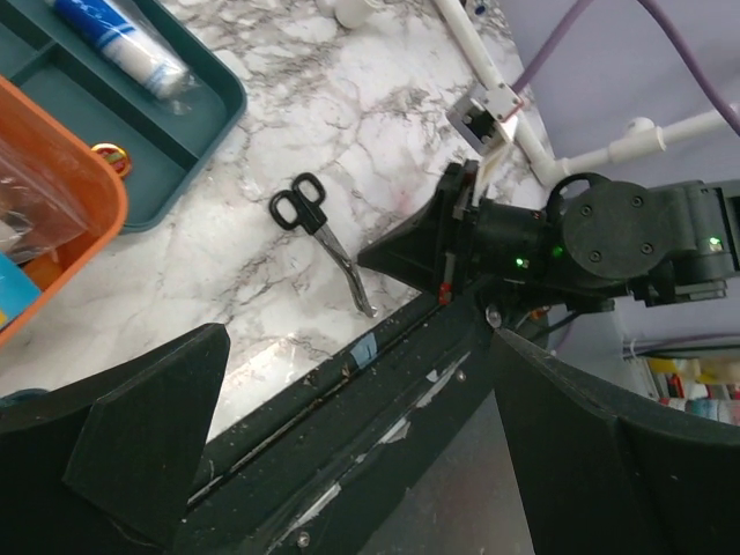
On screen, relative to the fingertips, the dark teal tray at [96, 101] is higher.
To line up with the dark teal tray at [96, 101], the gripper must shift left.
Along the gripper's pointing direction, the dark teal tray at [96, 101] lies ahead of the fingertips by 20.8 centimetres.
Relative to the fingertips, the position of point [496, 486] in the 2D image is lower.
